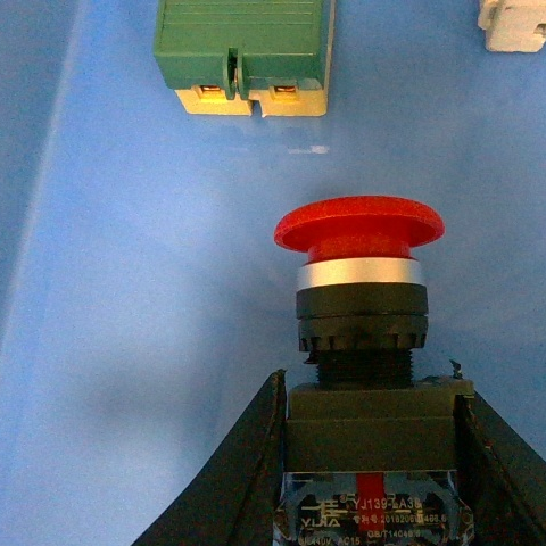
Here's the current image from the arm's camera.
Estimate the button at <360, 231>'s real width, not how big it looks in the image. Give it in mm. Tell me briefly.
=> The estimated width of the button at <360, 231> is 11 millimeters.
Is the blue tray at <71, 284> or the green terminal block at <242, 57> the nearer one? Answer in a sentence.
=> Between the blue tray at <71, 284> and the green terminal block at <242, 57>, the one more in the foreground is the green terminal block.
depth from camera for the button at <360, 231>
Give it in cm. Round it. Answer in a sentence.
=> From where the picture was taken, the button at <360, 231> is about 9 centimeters away.
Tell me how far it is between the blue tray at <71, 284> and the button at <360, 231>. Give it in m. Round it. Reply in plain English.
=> Straight-line distance, the blue tray at <71, 284> to the button at <360, 231>: 0.09 meters.
